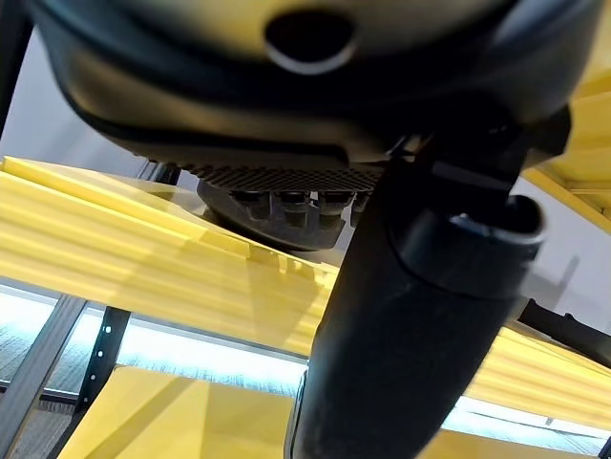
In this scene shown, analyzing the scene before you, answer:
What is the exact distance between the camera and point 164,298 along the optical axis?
5.85 inches

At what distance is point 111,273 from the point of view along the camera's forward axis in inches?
5.65

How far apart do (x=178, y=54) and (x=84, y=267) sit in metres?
0.14

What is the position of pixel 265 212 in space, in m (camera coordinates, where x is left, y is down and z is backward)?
(0.025, -0.013, -0.132)

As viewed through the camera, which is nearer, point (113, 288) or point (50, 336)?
point (113, 288)

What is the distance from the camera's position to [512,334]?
8.09 inches

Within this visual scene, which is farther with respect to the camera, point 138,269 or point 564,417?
point 564,417

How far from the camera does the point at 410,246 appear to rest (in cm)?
6.6

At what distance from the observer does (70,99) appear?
0.164 ft

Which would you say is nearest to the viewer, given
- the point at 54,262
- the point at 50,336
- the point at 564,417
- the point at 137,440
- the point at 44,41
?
the point at 44,41

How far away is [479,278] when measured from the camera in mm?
63

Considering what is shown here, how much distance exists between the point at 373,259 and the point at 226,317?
111 mm

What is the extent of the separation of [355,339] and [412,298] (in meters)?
0.02

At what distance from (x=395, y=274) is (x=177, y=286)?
12.2 cm

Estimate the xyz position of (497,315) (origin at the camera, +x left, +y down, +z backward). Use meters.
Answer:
(-0.041, 0.017, -0.067)

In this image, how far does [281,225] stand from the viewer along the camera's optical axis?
18.8 cm

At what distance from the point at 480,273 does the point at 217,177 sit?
0.07 metres

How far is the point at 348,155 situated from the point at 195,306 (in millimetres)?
125

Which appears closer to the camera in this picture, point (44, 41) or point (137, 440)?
point (44, 41)

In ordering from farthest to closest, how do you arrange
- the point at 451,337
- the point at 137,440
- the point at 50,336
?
the point at 137,440, the point at 50,336, the point at 451,337

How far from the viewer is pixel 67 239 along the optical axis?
0.14 meters

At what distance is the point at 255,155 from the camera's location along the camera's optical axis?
6.2 centimetres

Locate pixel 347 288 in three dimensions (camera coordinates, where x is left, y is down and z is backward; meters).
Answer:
(-0.008, 0.013, -0.079)
